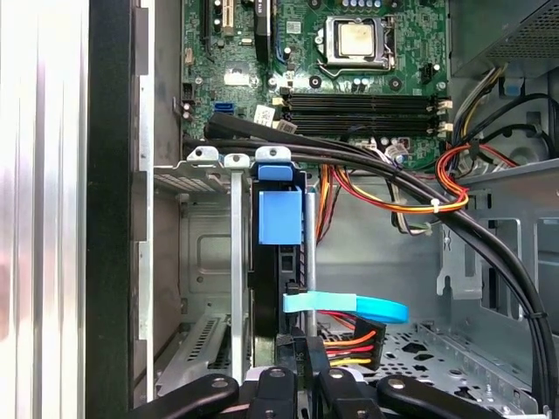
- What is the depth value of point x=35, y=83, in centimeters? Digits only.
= 31.8
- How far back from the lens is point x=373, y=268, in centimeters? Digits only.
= 32.9
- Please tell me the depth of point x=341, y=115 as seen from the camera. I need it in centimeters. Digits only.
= 31.0
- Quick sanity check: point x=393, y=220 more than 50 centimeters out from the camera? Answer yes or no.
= No.
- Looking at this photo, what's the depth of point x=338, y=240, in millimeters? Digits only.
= 328
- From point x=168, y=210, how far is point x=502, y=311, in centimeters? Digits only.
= 31.1
